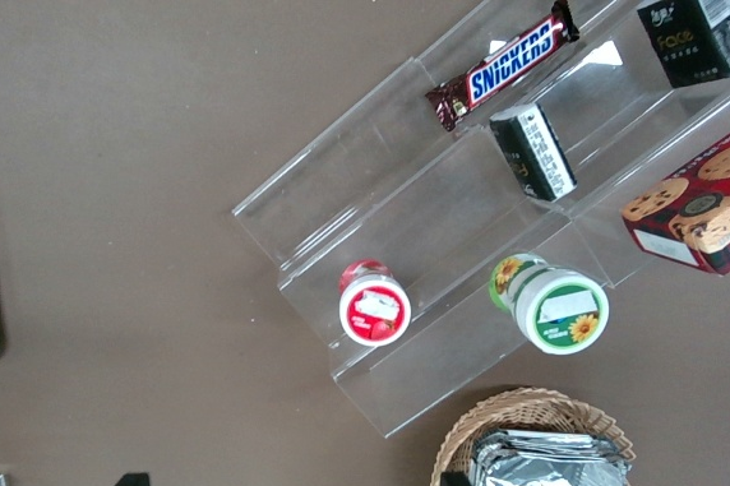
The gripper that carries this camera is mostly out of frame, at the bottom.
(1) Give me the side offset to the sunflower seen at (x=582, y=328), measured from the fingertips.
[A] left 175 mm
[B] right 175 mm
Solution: B
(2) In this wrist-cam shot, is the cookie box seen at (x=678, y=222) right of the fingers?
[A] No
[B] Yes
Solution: B
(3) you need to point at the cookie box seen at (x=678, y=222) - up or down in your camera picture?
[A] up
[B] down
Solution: A
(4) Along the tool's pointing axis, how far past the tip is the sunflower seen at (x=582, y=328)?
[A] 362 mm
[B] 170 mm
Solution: B
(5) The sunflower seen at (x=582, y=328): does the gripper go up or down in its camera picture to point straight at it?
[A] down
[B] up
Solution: B
